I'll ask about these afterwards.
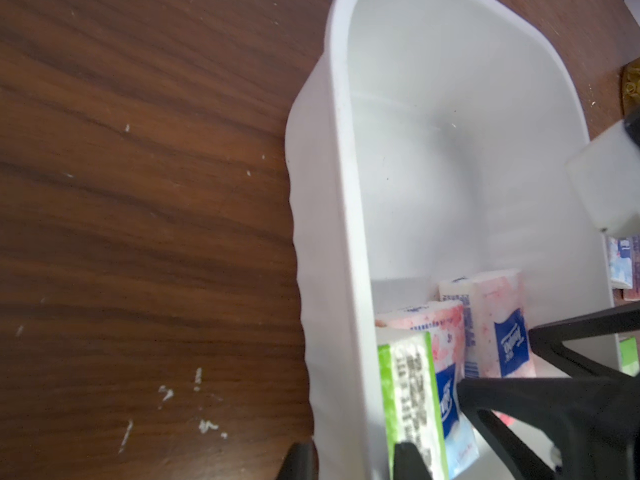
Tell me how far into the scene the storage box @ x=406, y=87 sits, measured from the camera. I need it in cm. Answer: 17.9 cm
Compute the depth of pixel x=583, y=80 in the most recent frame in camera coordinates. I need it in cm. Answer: 31.8 cm
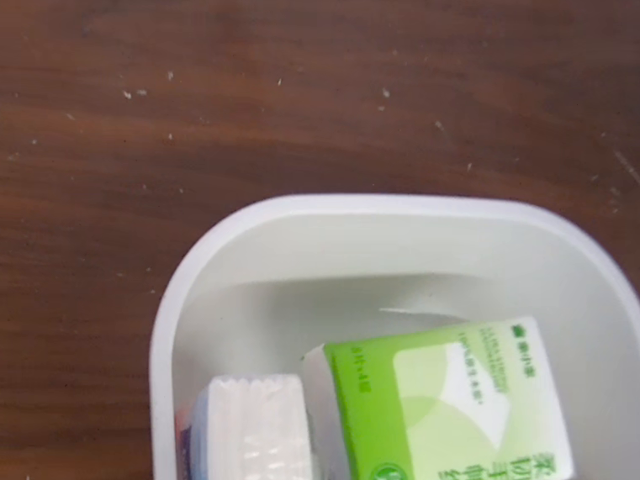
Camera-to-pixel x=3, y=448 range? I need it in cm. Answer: 17.2 cm
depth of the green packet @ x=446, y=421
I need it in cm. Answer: 18.0 cm
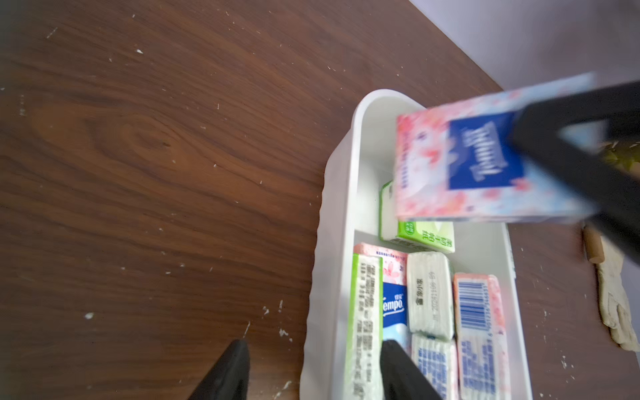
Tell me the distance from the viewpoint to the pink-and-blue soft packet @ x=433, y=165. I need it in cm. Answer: 10.6 cm
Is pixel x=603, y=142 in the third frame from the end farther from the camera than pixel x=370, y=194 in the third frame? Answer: nope
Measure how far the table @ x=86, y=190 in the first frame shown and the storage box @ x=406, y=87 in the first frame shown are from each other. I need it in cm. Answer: 14.8 cm
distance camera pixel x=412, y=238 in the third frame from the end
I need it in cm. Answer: 18.4 cm
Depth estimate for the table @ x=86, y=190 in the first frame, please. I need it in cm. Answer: 12.0 cm
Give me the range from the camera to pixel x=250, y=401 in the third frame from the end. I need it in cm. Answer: 13.4 cm
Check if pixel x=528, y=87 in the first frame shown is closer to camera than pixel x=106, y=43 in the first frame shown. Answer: nope
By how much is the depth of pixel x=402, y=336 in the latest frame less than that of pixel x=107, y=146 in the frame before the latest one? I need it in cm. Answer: 6.5 cm
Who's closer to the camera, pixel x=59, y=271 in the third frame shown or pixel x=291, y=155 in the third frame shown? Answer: pixel x=59, y=271 in the third frame shown
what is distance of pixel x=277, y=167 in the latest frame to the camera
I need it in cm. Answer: 18.0 cm
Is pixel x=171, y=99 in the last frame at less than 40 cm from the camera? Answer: yep
